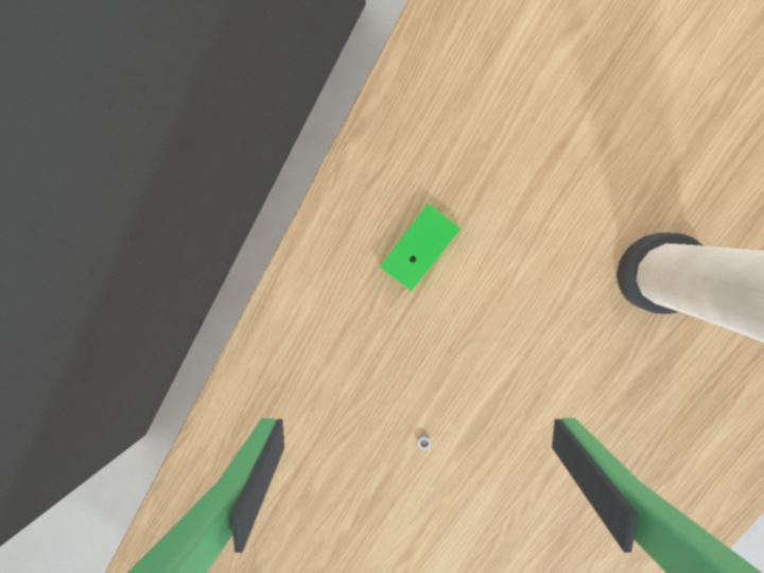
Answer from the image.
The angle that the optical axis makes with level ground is 80 degrees.
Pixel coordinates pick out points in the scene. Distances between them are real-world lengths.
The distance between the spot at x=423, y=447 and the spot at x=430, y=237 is 265 mm.
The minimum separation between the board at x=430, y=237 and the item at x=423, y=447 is 187 mm.
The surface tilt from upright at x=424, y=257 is 90 degrees.
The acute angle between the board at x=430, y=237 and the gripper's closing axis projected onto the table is 53 degrees.
